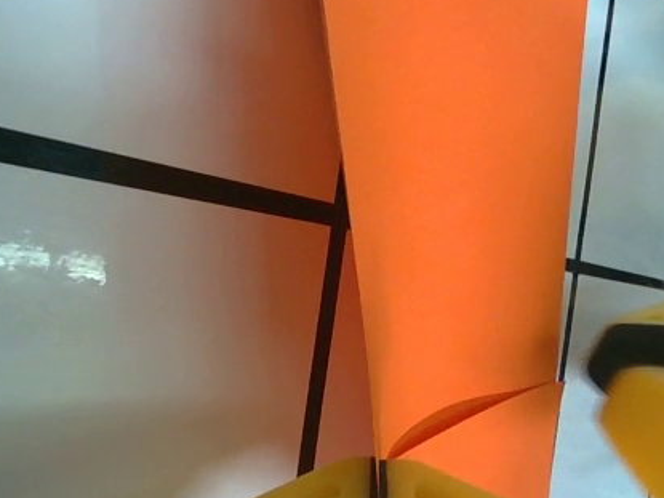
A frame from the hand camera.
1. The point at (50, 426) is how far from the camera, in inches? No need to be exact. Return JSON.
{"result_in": 3}
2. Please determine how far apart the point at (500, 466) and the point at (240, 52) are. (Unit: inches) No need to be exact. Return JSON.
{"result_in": 4}
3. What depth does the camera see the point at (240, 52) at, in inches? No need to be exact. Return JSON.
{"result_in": 4}
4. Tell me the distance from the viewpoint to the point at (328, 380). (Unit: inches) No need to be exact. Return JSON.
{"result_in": 4}
